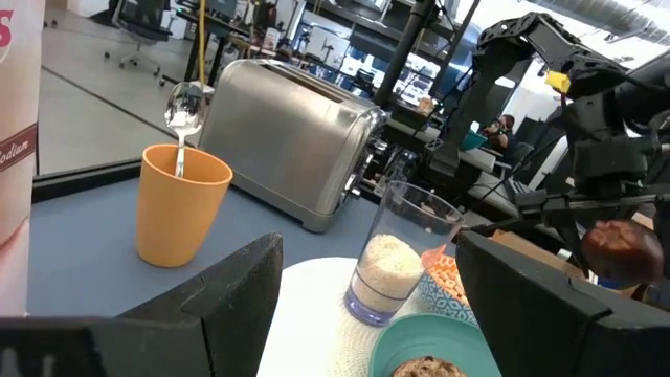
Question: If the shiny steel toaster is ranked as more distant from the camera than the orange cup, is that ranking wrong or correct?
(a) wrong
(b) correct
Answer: b

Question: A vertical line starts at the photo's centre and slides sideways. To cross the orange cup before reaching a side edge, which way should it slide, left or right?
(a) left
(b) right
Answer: a

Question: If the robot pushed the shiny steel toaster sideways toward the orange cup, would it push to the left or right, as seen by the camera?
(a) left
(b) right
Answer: a

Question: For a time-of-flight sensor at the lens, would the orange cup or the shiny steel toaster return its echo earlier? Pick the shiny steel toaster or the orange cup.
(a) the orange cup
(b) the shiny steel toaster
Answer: a

